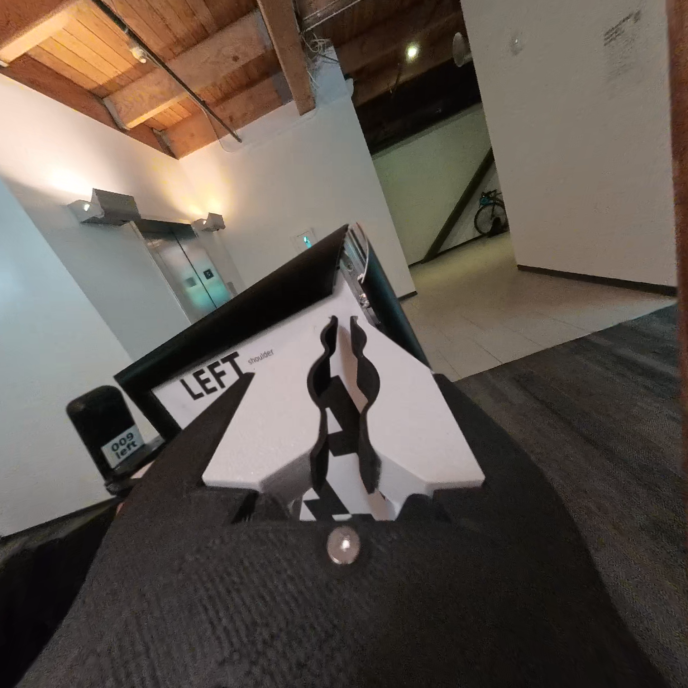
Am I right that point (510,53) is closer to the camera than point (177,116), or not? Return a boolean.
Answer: true
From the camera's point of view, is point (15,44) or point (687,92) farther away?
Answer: point (15,44)
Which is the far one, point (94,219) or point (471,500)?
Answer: point (94,219)
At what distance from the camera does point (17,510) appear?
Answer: about 8.5 feet
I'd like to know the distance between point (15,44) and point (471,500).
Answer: about 11.8 feet
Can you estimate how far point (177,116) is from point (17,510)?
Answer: about 15.6 feet
